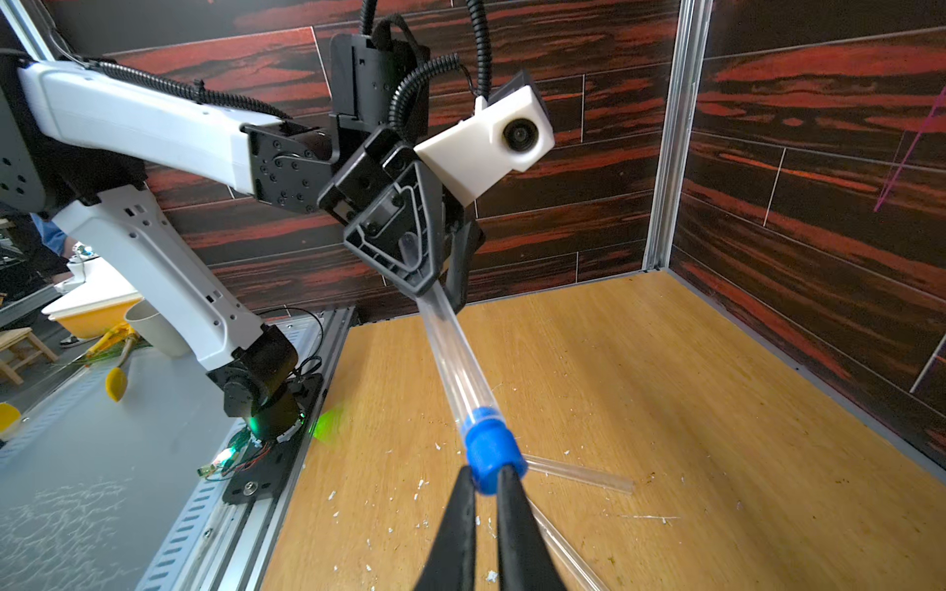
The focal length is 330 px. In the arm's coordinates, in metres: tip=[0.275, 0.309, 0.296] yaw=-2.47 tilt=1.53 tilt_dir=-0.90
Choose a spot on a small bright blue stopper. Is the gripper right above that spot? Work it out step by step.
Small bright blue stopper: pixel (488, 447)
Where the gripper would land: (481, 481)
Offset right in the image ≈ 0.003 m
Offset up in the image ≈ 0.005 m
Image right, in the arm's axes = (cos(yaw), sin(yaw)) = (cos(-2.47), sin(-2.47)) = (-0.783, -0.622)
Image up, in the arm's axes = (-sin(yaw), cos(yaw)) = (0.622, -0.783)
Move = offset right * image right + offset up * image up = 0.003 * (-0.783, -0.622) + 0.005 * (0.622, -0.783) = (0.001, -0.006) m
Goal = tip + move = (0.275, 0.309) + (0.001, -0.006) = (0.276, 0.303) m
Length of the move = sqrt(0.001^2 + (-0.006)^2) = 0.006 m
Lined up (within 0.02 m)? 0.006 < 0.02, so yes
